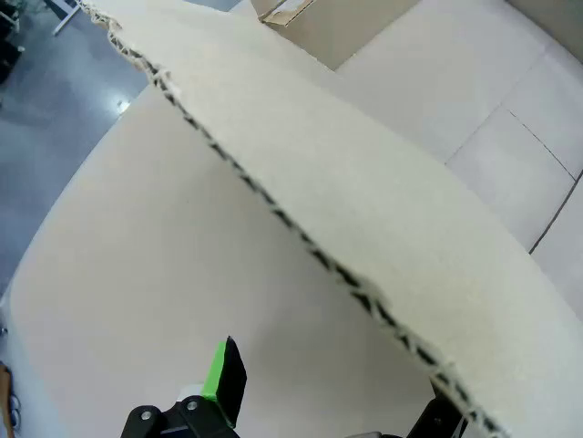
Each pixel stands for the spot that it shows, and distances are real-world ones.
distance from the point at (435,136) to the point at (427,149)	13 mm
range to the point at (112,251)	296 mm
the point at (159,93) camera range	307 mm
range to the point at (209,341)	260 mm
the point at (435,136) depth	237 mm
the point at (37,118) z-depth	1671 mm
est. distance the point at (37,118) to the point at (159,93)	2145 mm
